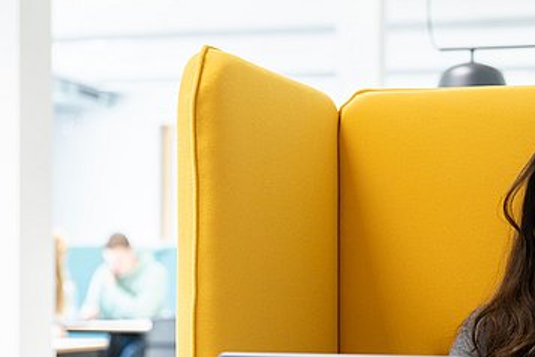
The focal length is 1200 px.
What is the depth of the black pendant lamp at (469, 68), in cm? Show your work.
Edges: (437, 83), (505, 81)
Physical span ≈ 28.1 cm
Span in the image = √((505 − 437)² + (83 − 81)²) = 68 px
Distance = focal length × physical span / span in the image = 1200 × 28.1 / 68 = 495.9 cm
